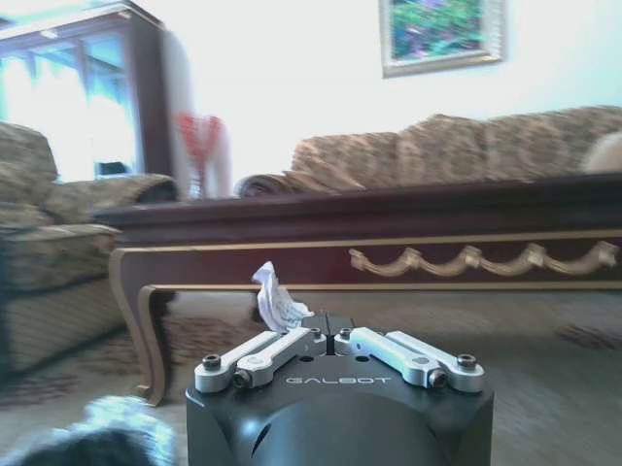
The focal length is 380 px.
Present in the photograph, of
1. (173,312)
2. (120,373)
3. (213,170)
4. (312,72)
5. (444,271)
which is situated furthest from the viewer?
(213,170)

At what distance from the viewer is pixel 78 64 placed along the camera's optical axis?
9.737 ft

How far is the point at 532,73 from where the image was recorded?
2.487 meters

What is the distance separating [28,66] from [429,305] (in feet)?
11.820

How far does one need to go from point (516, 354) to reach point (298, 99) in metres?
2.398

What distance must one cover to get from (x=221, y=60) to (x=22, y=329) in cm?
259.5

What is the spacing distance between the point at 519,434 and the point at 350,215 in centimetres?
55.8

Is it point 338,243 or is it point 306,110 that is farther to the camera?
point 306,110

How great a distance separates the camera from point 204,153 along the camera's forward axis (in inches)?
119.99

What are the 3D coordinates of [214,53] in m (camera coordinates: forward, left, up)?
(3.091, 0.752, 1.483)

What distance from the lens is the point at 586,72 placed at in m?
2.402

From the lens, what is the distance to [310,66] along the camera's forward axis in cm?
288.8

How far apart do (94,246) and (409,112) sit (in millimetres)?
2244

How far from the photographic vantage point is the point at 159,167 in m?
3.065

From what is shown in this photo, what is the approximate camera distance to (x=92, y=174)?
303.7cm

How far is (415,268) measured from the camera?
0.747 meters

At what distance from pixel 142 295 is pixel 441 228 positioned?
0.709 metres

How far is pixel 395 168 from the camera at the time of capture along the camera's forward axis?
249.6 centimetres

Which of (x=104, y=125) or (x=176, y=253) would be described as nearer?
(x=176, y=253)

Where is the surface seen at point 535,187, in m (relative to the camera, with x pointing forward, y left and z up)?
(0.649, -0.392, 0.081)

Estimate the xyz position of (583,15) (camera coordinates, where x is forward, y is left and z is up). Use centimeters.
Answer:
(237.9, -174.3, 138.7)

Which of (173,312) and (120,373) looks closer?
(120,373)

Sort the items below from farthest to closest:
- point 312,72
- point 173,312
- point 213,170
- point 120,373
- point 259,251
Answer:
point 213,170
point 312,72
point 173,312
point 120,373
point 259,251
